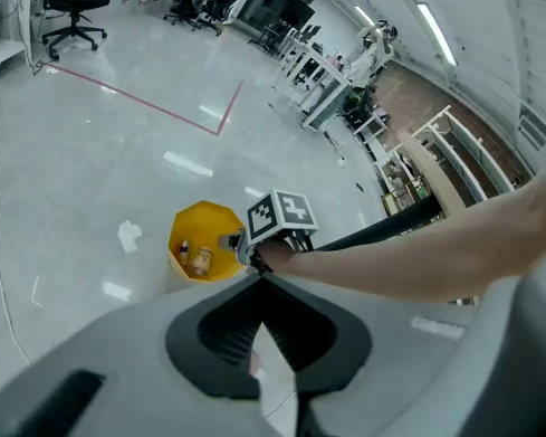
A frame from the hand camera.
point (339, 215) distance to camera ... 1480 millimetres
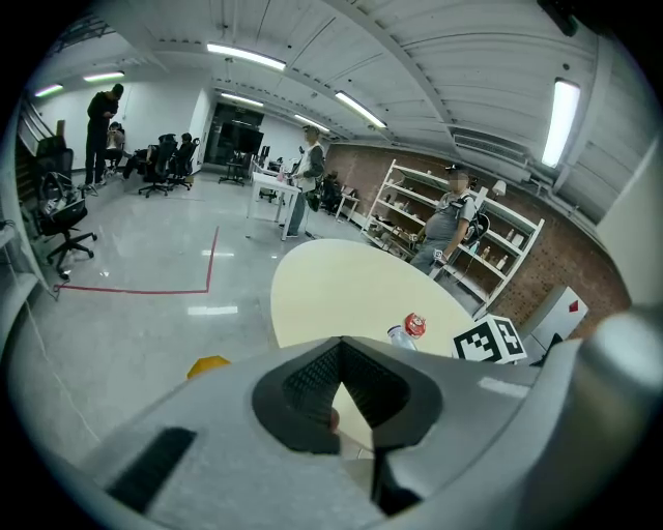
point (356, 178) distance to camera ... 4787 millimetres
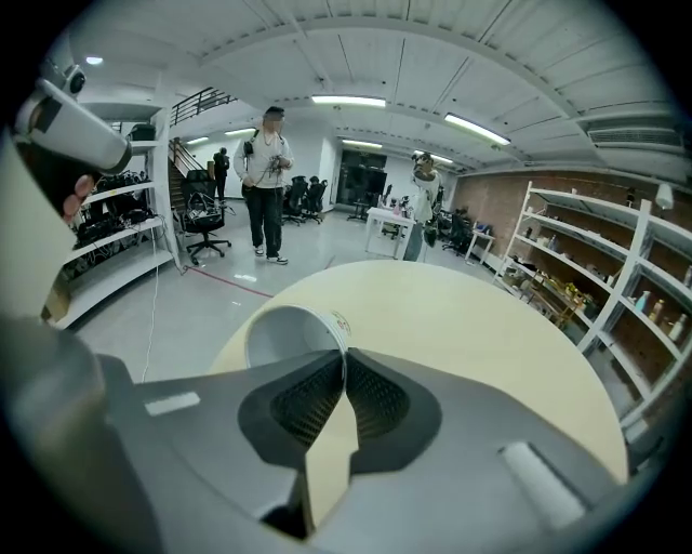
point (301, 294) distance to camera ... 349 millimetres
